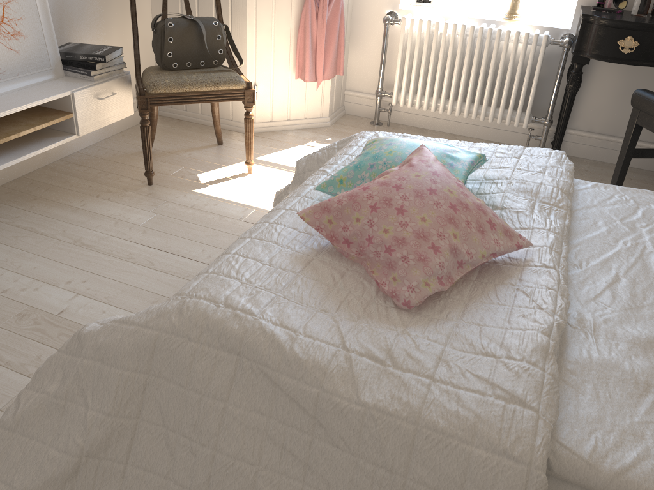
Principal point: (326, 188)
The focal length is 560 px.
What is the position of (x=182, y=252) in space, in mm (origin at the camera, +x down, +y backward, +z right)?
(241, -2095, -535)

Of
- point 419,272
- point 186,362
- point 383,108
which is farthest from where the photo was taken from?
point 383,108

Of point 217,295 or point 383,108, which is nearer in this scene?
point 217,295

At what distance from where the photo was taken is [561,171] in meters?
1.61

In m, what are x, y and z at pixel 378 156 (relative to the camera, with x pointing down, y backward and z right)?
(-0.08, -1.43, 0.13)

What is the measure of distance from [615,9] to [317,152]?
1.76m

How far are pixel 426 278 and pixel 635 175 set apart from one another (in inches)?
98.7

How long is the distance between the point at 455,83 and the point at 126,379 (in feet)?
8.58

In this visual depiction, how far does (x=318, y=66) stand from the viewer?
10.5ft

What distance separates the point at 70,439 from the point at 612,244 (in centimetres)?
126

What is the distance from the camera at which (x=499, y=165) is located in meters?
1.65

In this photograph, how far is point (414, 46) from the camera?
3.32 meters

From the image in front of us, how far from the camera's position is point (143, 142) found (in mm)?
2485

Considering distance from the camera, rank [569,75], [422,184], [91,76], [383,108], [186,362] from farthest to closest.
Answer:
[383,108]
[569,75]
[91,76]
[422,184]
[186,362]

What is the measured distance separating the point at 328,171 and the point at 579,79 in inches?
70.3

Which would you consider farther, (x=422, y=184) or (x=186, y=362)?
(x=422, y=184)

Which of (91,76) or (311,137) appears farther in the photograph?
(311,137)

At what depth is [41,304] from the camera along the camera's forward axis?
70.1 inches

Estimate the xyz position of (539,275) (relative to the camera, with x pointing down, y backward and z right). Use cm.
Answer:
(18, -115, 43)

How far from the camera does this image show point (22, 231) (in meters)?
2.16

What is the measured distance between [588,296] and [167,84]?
1.89 metres

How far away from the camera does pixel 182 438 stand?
0.99 metres

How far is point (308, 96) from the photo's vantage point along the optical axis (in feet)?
10.9
